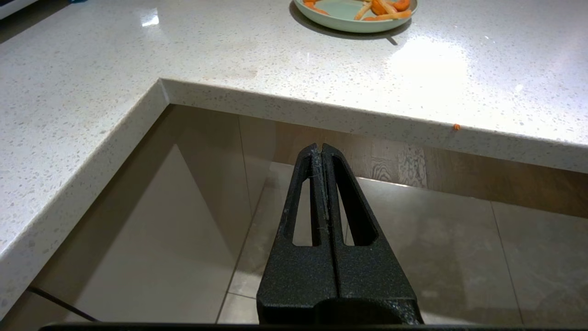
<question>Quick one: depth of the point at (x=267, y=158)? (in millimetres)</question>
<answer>1217 millimetres</answer>
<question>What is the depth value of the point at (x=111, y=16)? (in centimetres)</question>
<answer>43.6 centimetres</answer>
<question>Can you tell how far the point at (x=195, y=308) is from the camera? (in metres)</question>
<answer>0.682 metres</answer>
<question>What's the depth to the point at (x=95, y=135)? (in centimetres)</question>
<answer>27.7 centimetres</answer>
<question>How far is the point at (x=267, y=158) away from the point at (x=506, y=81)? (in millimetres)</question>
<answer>931 millimetres</answer>
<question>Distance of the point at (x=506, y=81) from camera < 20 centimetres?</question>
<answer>No</answer>
